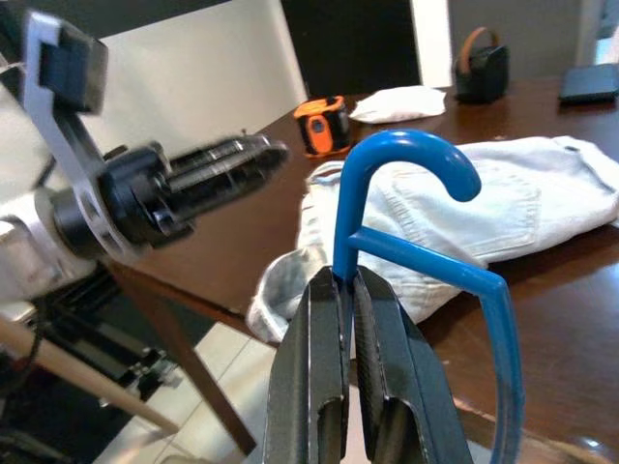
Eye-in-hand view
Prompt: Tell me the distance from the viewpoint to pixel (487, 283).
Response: about 8.8 cm

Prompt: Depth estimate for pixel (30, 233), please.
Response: about 22.0 cm

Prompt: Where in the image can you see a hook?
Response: (412, 159)

